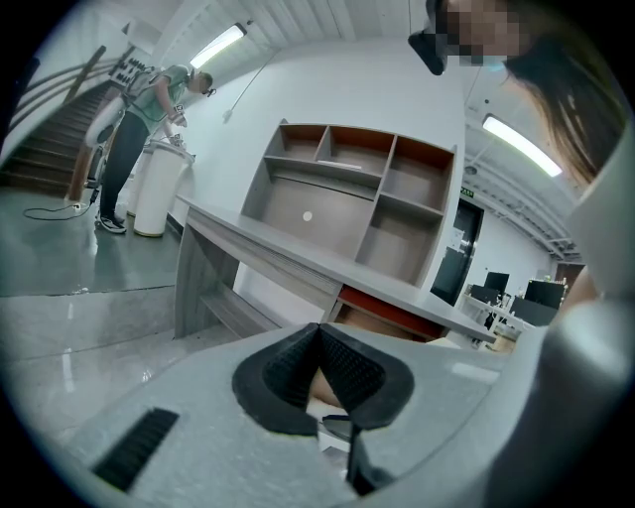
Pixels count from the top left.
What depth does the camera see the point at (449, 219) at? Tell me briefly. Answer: It's 0.52 m away.
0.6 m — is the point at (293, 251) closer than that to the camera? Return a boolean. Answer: True
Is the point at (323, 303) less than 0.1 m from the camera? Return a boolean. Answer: False
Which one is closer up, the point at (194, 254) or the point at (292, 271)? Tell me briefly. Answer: Looks like the point at (292, 271).
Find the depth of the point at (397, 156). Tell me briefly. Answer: 0.59 m, roughly.
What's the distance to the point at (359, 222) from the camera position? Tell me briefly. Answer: Close to 0.65 m.
